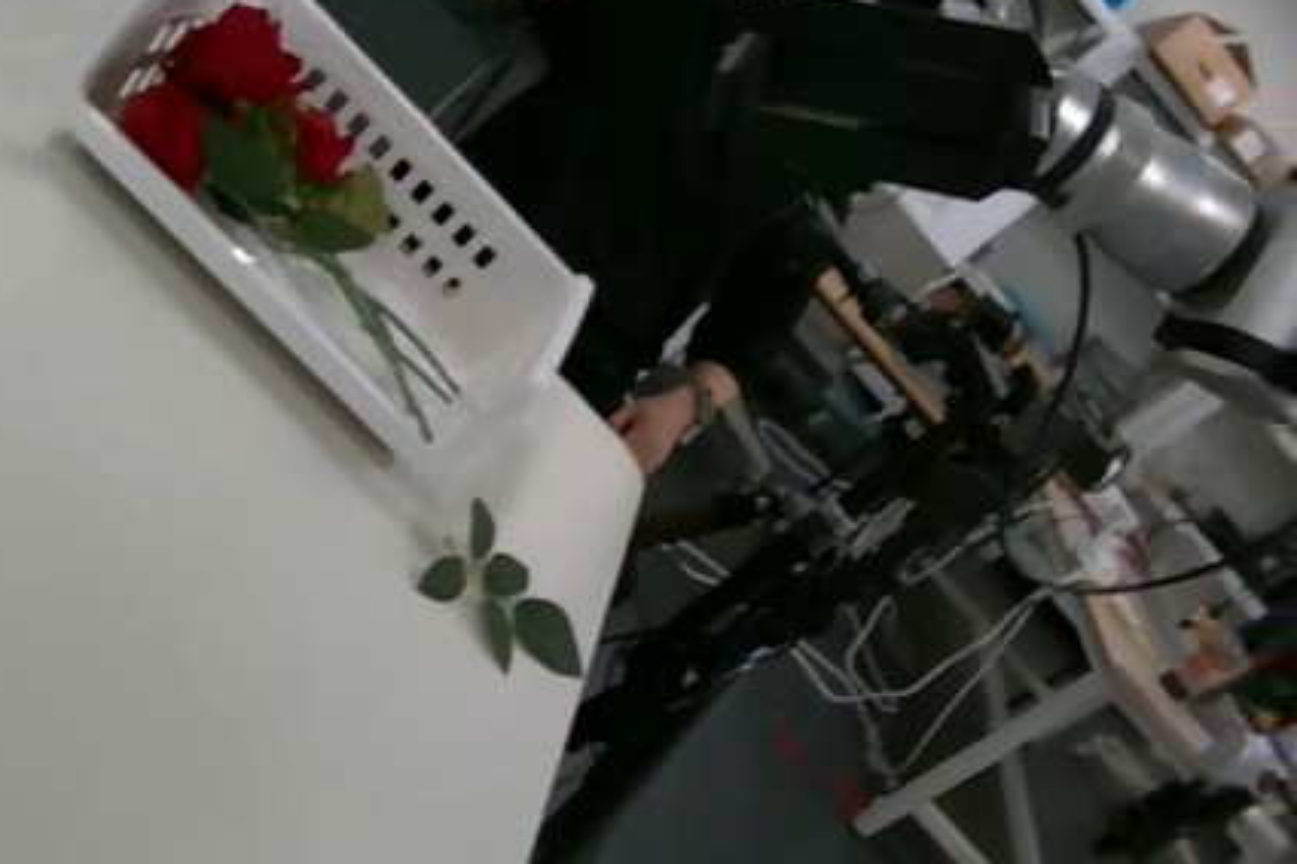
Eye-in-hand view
depth reading for the rose at 245,53: 77.8 centimeters
the rose at 245,53 grip opening: 6.4 centimeters
